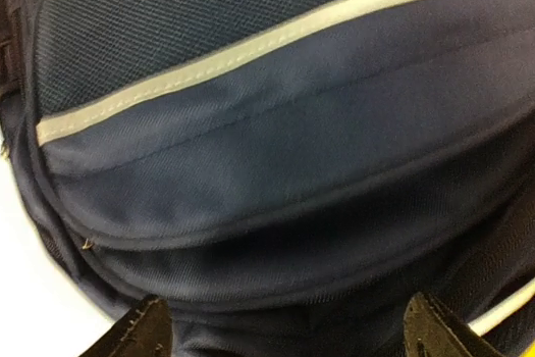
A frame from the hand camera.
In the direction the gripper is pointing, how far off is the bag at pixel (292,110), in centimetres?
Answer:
4.9 cm
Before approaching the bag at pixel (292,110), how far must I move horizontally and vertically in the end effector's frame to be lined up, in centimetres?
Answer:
0.2 cm left, 4.3 cm up
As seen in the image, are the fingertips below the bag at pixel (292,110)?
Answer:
yes
